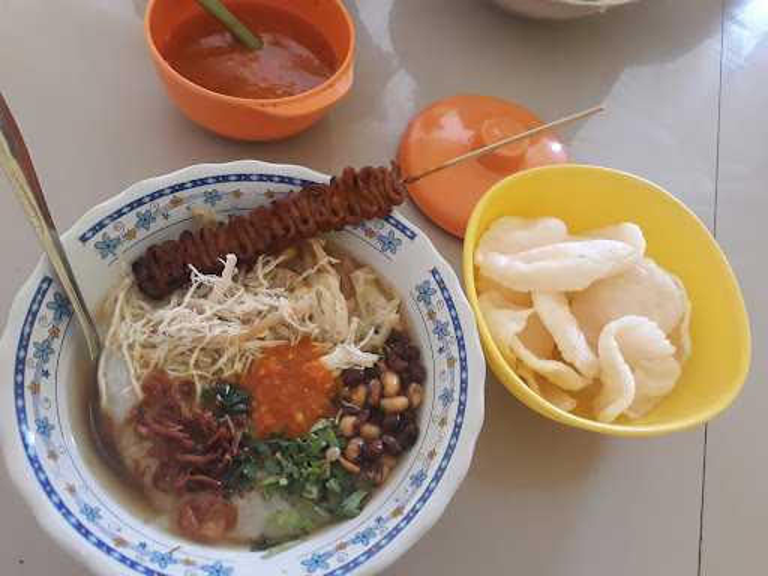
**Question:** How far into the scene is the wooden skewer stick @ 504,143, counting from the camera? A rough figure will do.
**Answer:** 44 centimetres

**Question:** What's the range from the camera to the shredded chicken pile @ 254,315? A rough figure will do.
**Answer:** 42 centimetres

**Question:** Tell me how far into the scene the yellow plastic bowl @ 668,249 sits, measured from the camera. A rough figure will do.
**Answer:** 46 centimetres

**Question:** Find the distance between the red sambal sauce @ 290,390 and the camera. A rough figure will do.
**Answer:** 41 centimetres

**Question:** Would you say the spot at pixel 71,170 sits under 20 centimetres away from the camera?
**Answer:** no

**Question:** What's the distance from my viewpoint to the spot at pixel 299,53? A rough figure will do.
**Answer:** 47 centimetres

